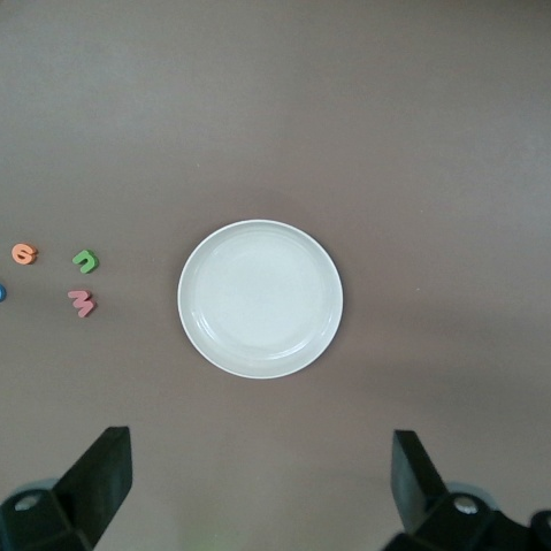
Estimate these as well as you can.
Right now, the beige plate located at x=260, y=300 is 399 millimeters from the gripper tips.
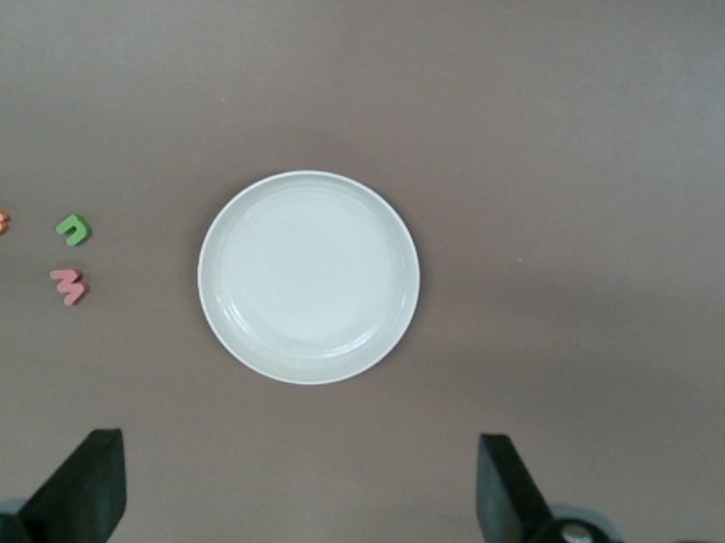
Right now, the beige plate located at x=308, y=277 is 400 millimeters from the gripper tips.
